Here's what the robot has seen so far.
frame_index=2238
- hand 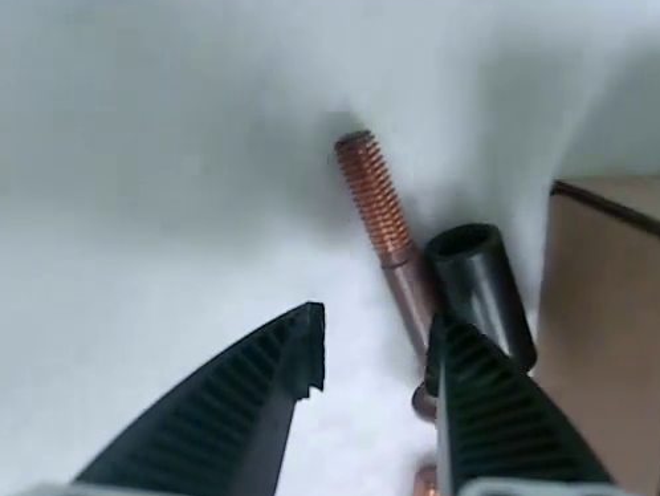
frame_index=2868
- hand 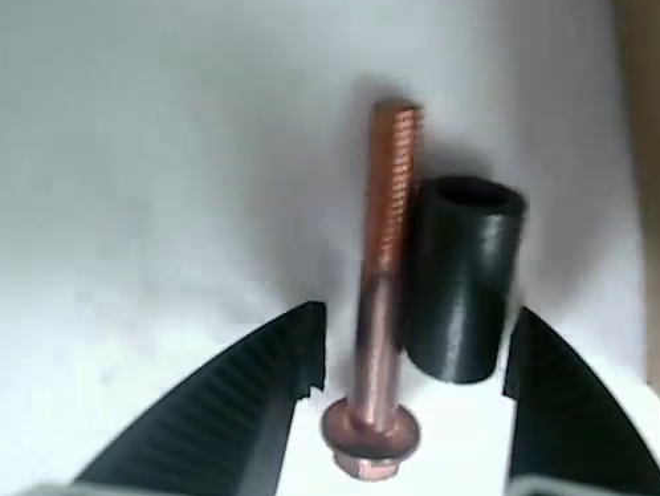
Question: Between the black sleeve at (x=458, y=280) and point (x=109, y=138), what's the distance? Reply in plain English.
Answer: 7.6 cm

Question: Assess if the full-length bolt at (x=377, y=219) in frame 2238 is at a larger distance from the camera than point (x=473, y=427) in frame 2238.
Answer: yes

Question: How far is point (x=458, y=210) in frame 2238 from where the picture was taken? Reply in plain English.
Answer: About 15.6 cm from the camera.

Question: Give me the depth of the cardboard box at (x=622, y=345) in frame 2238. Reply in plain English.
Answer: It's 14.0 cm away.

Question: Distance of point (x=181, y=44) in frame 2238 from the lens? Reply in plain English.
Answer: About 13.4 cm from the camera.

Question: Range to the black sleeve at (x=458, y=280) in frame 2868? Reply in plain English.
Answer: About 11.8 cm from the camera.

